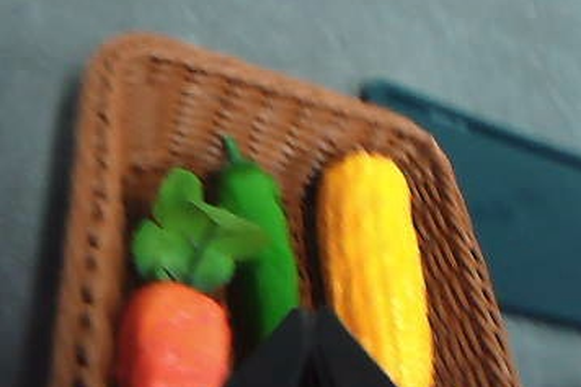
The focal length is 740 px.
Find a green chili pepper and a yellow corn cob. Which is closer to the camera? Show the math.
Green chili pepper: at (263, 288), depth ≈ 31.3 cm
Yellow corn cob: at (366, 231), depth ≈ 34.6 cm
Depths: 31.3 < 34.6
Closer: green chili pepper
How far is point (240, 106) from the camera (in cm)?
36.6
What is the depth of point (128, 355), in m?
0.265
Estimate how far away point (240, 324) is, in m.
0.317
